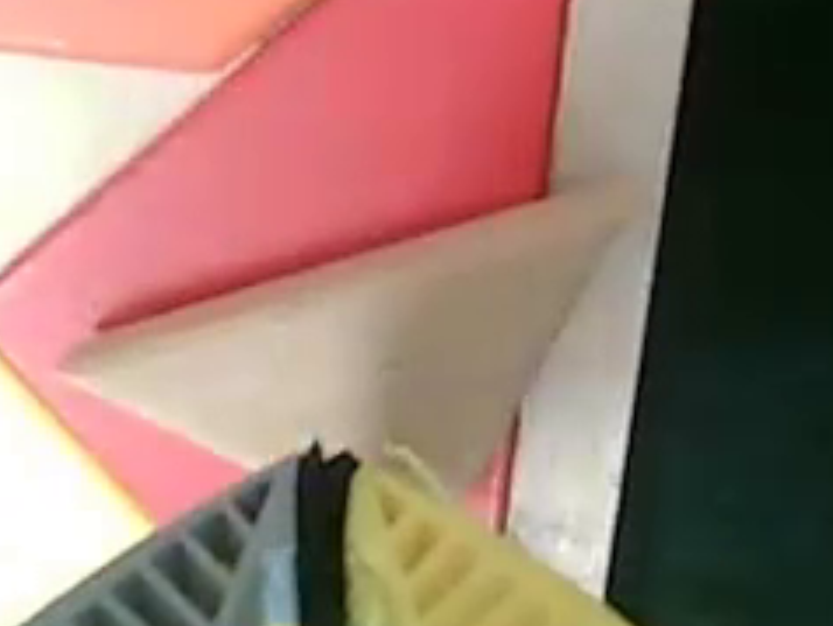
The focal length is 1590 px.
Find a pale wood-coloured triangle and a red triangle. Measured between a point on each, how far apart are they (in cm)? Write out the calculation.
Pale wood-coloured triangle: pixel (411, 340), depth ~ 13.3 cm
Red triangle: pixel (386, 120), depth ~ 12.9 cm
Difference in the image plane ~ 1.8 cm
Depth difference = 13.3 - 12.9 = 0.4 cm
Distance = sqrt(difference in the image plane**2 + depth difference**2) = sqrt(1.8**2 + 0.4**2) = 1.8 cm
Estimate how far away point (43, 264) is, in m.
0.139
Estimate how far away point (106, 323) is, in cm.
14.0
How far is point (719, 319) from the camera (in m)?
0.138
